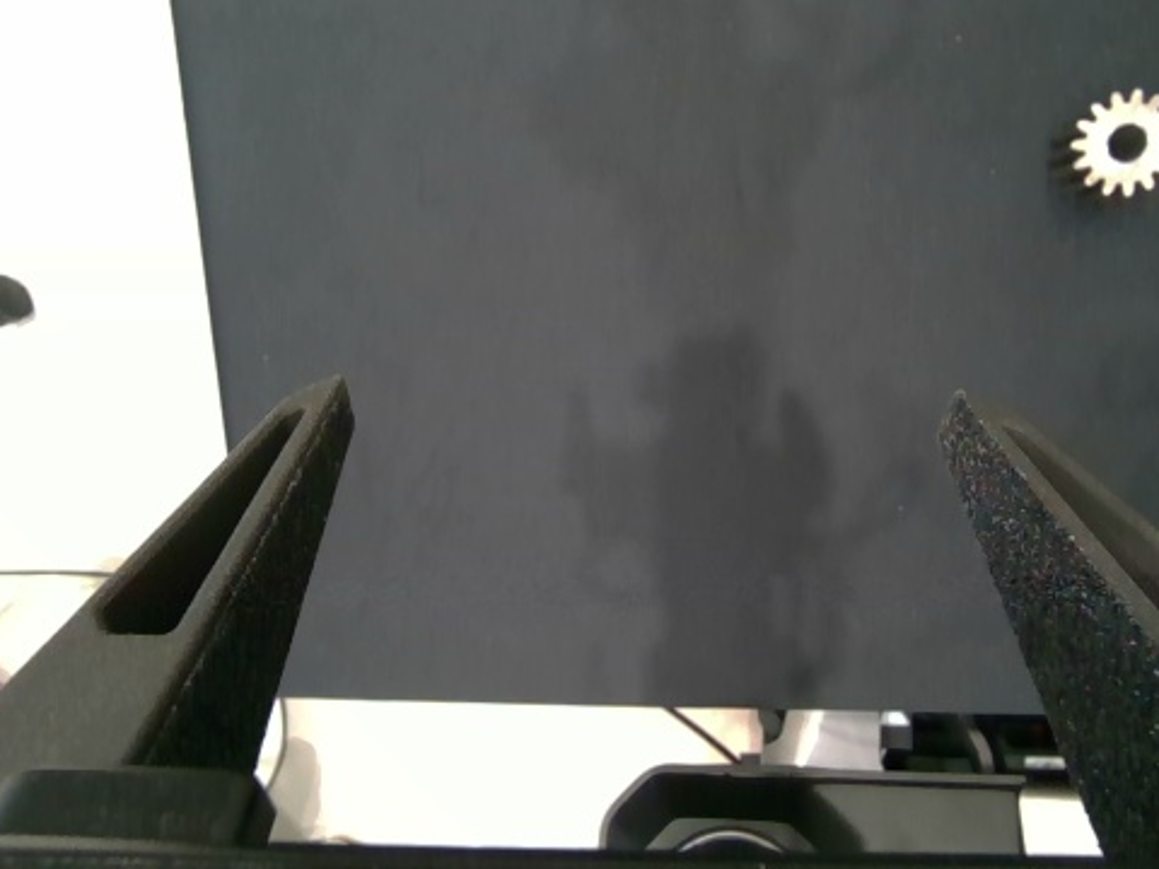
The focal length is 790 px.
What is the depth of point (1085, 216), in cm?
35.4
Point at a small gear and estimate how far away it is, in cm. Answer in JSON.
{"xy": [1126, 143], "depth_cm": 33.2}
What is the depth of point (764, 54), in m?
0.366
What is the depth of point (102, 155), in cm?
42.5
